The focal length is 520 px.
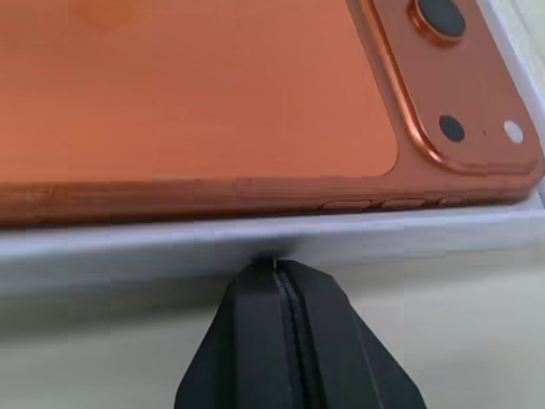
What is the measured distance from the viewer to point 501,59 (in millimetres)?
140

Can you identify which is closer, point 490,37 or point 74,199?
point 74,199

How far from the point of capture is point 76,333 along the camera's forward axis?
83 millimetres

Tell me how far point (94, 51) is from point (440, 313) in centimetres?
9.0

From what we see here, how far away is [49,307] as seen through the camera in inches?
3.24

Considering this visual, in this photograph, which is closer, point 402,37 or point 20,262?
point 20,262

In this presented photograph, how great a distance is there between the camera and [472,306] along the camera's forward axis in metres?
0.122

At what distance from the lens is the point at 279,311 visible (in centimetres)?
7.1

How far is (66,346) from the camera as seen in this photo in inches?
3.20

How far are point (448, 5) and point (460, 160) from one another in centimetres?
5.0

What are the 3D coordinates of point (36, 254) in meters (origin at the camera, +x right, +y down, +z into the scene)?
(-0.035, 0.007, 0.073)

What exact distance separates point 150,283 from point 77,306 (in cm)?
1.3

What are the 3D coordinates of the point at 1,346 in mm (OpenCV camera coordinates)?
(-43, 23, 78)

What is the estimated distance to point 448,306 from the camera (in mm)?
119

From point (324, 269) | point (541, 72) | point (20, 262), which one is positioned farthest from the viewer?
point (541, 72)

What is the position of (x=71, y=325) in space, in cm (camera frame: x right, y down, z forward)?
(-3.4, 2.0, 8.3)

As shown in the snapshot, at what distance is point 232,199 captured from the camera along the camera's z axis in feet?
0.279

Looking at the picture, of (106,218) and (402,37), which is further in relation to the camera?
(402,37)

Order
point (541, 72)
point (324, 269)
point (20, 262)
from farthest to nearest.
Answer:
point (541, 72)
point (324, 269)
point (20, 262)

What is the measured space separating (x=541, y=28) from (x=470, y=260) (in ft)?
0.399

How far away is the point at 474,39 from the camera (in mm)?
139

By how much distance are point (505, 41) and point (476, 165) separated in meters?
0.069
